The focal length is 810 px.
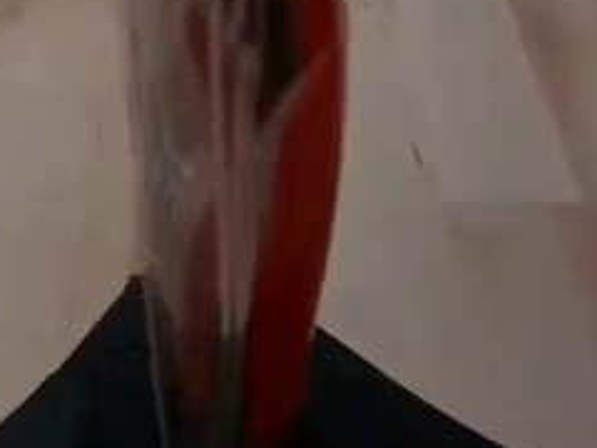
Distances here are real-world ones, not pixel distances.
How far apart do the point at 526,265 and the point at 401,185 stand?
0.137 ft

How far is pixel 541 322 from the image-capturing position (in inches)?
9.31

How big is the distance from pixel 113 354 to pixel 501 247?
0.614 ft

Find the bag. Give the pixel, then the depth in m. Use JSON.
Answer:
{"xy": [225, 349], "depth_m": 0.076}

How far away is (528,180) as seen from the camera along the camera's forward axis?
0.266 metres

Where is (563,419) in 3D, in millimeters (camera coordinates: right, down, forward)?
(64, 48, 220)

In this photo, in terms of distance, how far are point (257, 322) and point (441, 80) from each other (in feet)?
0.749

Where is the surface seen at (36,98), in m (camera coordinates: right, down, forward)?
(-0.089, -0.043, 0.264)

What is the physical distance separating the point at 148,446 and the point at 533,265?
20.0 centimetres

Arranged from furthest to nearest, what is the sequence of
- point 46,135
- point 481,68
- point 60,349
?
point 481,68
point 46,135
point 60,349

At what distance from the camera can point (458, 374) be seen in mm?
223

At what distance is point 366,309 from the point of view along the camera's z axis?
23.1cm

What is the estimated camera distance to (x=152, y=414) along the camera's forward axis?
2.68 inches

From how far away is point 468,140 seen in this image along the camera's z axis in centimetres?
27.4

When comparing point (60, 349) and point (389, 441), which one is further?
point (60, 349)

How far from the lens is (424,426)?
70mm

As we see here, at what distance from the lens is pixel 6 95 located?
262 millimetres

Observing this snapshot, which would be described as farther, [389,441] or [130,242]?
[130,242]
